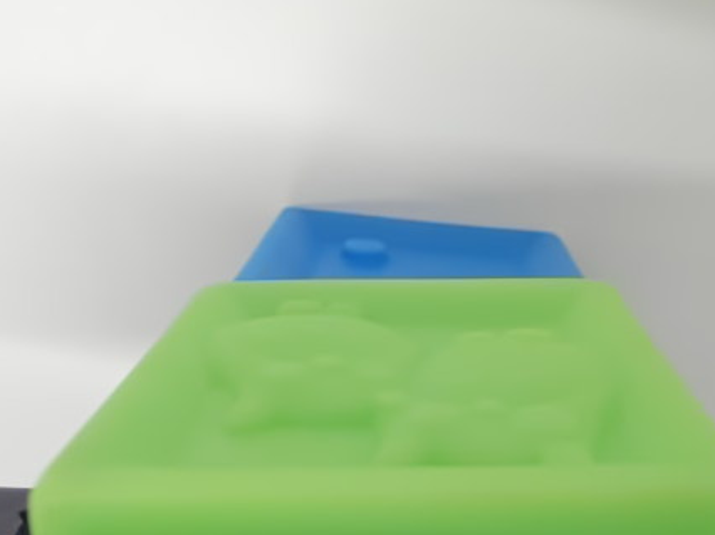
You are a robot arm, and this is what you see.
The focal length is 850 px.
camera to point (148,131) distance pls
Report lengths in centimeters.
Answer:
16.3
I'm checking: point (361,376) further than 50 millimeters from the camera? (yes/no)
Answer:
Yes.
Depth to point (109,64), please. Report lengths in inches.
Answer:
6.3
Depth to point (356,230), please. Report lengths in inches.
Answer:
6.1
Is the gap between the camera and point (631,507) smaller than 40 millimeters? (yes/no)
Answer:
No.
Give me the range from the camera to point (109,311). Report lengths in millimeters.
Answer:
173
